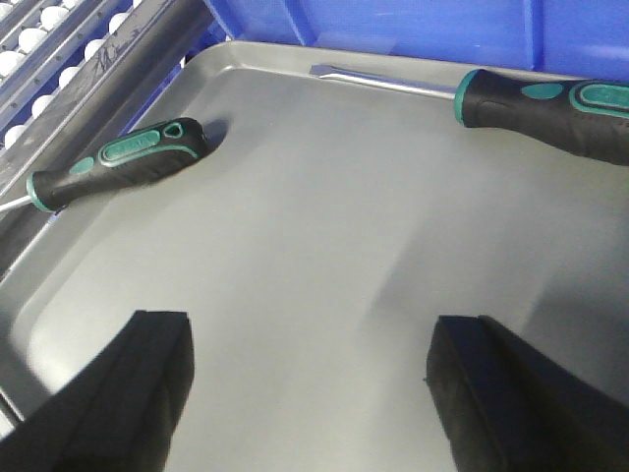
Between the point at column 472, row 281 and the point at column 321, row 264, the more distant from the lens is the point at column 321, row 264.
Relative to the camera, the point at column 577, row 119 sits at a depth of 19 cm.
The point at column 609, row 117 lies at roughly 18 cm from the camera.
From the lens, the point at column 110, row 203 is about 31 cm away.
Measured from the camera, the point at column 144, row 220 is 29 cm away.
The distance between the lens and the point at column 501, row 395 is 9 cm.
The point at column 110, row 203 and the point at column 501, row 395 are 28 cm apart.
